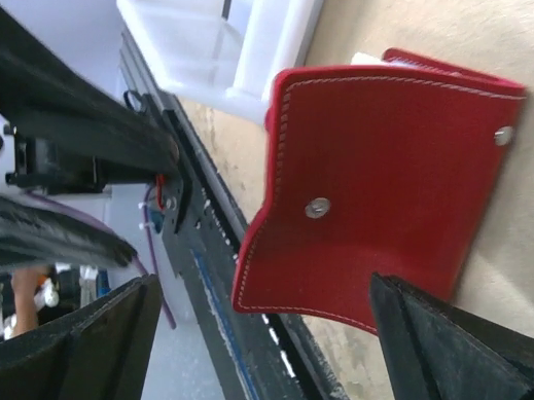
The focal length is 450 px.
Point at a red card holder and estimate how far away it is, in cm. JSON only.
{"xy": [390, 135], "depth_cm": 14.2}
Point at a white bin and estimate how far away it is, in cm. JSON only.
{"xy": [214, 60], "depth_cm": 27.6}
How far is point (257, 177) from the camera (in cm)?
32.7
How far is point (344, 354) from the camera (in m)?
0.244
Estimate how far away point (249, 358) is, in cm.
34.2
